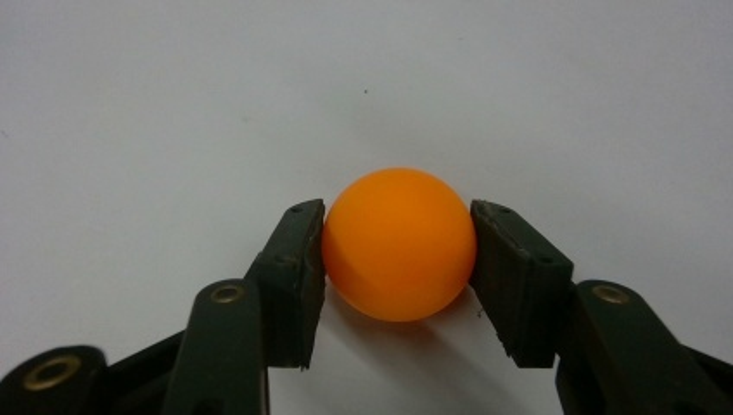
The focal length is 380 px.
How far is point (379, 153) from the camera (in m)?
0.13
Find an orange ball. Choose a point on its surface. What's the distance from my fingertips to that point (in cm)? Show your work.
Where the fingertips would meet: at (395, 228), depth ≈ 11.2 cm
Orange ball: at (398, 246), depth ≈ 8.0 cm
Forward = object depth − fingertip depth = 8.0 − 11.2 = -3.2 cm
Right of the fingertips ≈ -0.2 cm
Down from the fingertips ≈ 0.2 cm
Straight-line distance = √(forward² + right² + down²) = √((-3.2)² + (-0.2)² + 0.2²) = 3.2 cm
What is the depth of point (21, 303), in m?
0.12
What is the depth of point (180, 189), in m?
0.13
